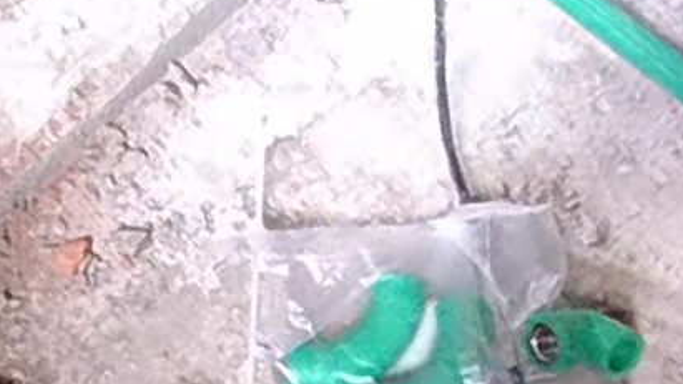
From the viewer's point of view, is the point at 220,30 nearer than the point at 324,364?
No

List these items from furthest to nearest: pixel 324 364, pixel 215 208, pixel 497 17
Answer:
pixel 497 17, pixel 215 208, pixel 324 364

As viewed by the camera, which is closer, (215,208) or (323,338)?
(323,338)

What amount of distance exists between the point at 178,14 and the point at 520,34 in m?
0.256

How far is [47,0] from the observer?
0.644 m

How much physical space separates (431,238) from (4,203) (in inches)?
11.49

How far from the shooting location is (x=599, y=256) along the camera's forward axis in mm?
648

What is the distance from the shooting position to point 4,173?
60.6 centimetres

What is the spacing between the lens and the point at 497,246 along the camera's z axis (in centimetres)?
60.2

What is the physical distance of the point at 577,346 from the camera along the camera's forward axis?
59.1cm

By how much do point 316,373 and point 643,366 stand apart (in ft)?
0.718

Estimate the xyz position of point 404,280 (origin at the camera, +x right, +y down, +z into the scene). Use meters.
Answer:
(0.040, 0.057, 0.602)

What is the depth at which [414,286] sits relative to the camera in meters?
0.602

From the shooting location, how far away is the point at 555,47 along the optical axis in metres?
0.710

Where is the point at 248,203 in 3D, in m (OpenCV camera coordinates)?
(-0.066, 0.008, 0.650)

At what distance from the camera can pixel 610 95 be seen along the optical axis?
27.21 inches

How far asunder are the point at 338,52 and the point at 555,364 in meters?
0.273

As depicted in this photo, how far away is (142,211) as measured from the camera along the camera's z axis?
641 millimetres

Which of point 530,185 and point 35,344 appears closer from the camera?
point 35,344

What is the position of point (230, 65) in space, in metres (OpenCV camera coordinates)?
(-0.082, -0.092, 0.683)

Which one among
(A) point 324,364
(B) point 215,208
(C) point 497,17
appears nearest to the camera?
(A) point 324,364

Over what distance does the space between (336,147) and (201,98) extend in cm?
10.4

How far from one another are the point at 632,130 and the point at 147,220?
35.1 centimetres
